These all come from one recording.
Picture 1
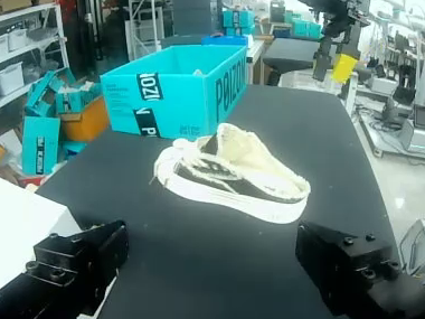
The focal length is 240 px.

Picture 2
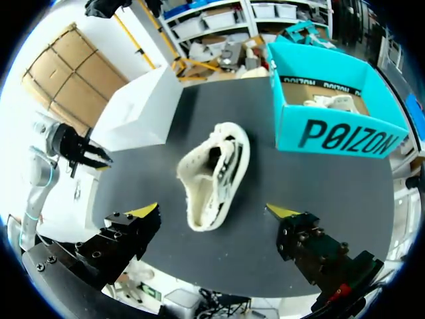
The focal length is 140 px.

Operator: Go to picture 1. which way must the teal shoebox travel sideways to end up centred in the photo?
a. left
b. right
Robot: b
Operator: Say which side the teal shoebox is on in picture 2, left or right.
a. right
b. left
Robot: a
